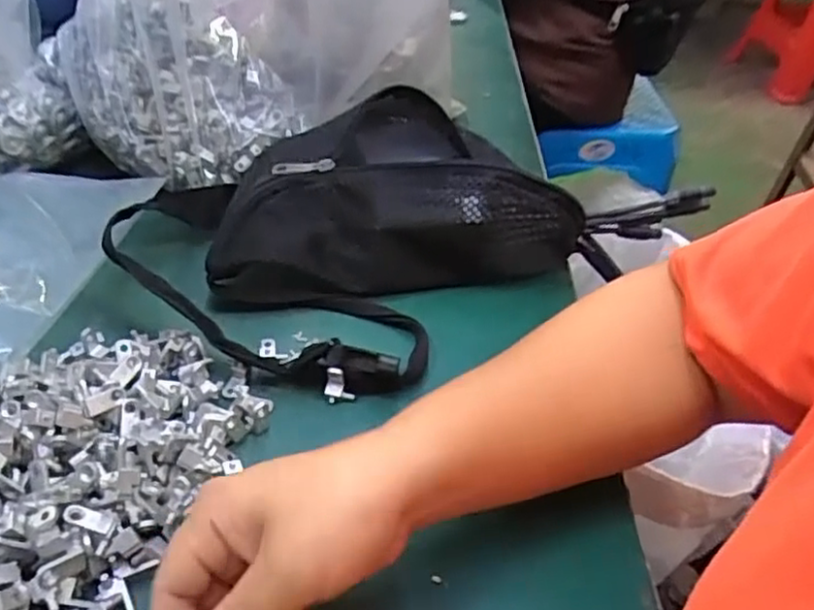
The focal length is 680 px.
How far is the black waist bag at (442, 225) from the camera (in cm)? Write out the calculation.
Edges: (102, 244), (710, 191)
Actual span ≈ 41.6 cm
Span in the image = √((710 - 102)² + (244 - 191)²) = 610 px
Depth = focal length · actual span / span in the image = 680 · 41.6 / 610 = 46.4 cm
